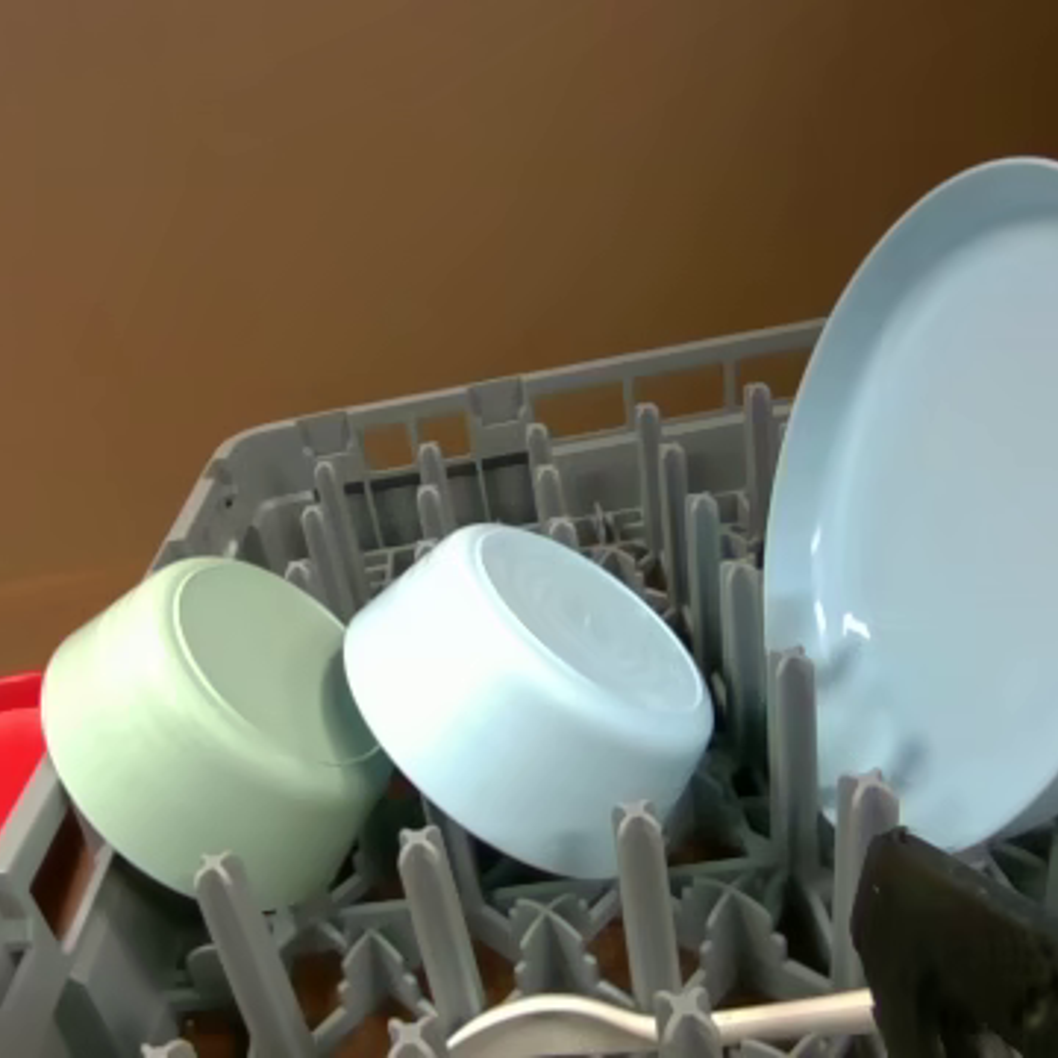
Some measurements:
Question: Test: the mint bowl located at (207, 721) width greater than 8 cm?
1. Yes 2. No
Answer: 1.

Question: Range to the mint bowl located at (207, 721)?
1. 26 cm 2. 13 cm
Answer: 1.

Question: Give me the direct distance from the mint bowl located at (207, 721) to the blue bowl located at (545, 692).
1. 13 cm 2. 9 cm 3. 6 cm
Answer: 2.

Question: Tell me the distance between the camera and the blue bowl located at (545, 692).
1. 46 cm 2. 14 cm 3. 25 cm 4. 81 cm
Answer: 3.

